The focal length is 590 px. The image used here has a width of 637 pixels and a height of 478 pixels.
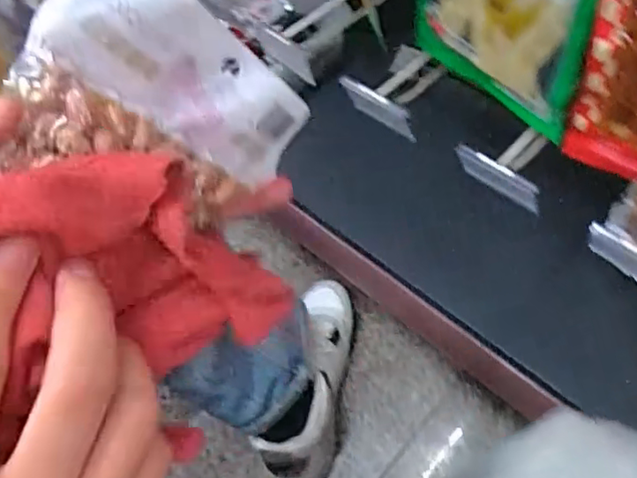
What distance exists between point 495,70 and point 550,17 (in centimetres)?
9.6

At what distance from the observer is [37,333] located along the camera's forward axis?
0.22 meters

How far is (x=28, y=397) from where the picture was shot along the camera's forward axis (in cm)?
21.6

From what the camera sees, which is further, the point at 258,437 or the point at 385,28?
the point at 385,28

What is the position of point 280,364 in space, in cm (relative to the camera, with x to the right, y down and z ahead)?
(-3.5, 13.8, 67.5)

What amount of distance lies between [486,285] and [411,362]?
160mm

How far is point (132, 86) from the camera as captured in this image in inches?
9.62

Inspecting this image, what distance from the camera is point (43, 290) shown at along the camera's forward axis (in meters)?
0.22

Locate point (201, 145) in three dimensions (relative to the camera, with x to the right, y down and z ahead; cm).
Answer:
(-4.7, -4.1, 27.0)

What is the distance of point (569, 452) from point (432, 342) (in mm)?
590

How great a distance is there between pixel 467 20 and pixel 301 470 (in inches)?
22.16

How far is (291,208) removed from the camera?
86.5 cm

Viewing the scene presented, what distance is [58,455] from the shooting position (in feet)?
0.65

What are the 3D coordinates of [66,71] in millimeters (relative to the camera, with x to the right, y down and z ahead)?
(-85, -59, 230)

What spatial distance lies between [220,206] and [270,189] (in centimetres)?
4.1

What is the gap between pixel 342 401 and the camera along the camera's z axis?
32.90 inches

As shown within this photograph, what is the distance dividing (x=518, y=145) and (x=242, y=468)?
0.58m

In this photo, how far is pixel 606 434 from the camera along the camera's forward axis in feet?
0.84

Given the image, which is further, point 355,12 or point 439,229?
point 439,229

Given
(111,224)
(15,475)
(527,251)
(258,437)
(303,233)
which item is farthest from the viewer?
(303,233)

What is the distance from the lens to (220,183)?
0.903 feet

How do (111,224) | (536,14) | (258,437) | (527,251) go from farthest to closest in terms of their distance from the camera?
1. (527,251)
2. (258,437)
3. (536,14)
4. (111,224)

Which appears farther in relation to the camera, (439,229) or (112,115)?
(439,229)
